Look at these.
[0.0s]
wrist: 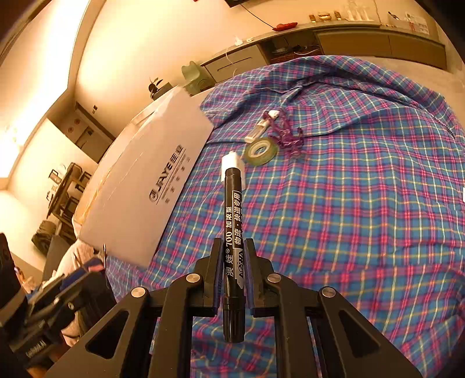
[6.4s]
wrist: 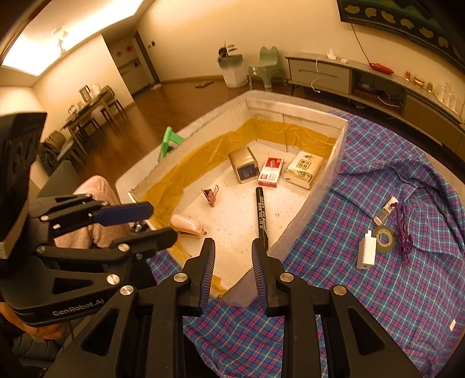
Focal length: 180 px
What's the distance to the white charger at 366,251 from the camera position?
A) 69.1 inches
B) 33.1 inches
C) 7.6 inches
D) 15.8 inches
C
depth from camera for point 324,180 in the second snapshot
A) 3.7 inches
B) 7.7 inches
B
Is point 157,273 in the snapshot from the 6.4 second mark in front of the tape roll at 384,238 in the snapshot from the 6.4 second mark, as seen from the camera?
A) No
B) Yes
A
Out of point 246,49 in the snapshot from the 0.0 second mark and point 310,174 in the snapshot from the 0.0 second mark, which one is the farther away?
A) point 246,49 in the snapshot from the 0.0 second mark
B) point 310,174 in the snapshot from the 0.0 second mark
A
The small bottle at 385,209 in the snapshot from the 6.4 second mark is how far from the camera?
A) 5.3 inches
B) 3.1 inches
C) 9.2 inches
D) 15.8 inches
C
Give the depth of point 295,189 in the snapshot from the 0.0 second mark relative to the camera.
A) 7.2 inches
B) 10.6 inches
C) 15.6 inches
A
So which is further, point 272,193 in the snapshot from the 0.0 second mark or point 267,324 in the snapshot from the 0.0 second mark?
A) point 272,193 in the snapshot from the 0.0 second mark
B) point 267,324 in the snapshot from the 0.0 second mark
A
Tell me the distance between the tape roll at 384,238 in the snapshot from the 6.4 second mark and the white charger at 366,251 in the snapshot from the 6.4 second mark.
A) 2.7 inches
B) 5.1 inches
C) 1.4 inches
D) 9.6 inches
A
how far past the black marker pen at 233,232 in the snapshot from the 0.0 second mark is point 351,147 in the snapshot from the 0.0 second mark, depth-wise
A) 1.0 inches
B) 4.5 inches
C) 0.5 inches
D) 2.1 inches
D
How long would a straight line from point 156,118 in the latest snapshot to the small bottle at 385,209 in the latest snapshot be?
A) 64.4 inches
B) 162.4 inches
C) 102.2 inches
C
